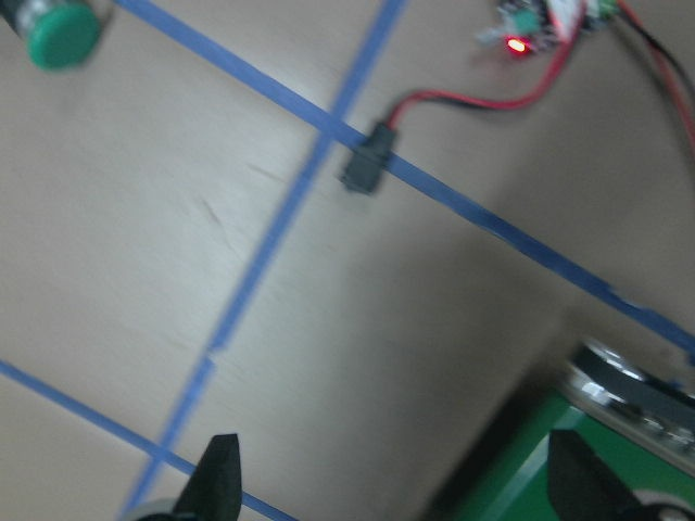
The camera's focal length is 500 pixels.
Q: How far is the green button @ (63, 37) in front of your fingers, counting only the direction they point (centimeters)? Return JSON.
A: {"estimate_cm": 10.4}
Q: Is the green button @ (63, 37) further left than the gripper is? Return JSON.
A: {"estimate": true}
